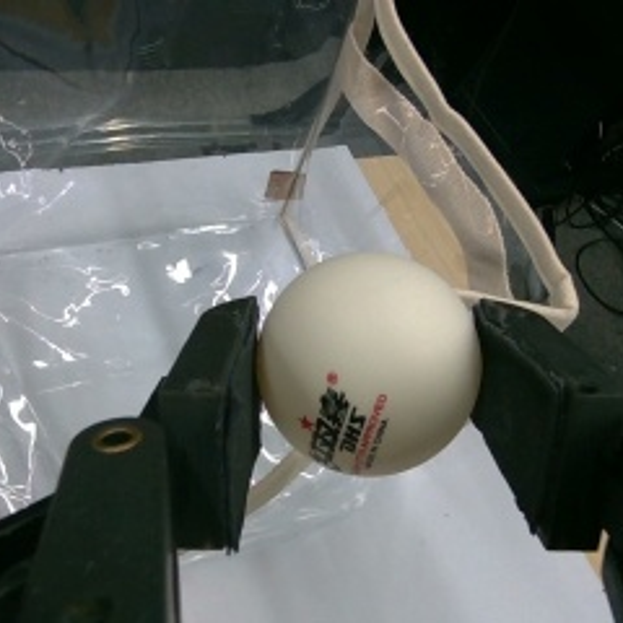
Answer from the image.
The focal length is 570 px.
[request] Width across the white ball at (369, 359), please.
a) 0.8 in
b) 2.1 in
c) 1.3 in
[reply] c
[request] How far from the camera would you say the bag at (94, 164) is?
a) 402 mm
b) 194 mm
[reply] a
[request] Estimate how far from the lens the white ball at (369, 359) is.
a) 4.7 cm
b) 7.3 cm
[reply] b
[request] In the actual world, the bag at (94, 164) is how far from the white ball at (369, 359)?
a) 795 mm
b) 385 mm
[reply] b
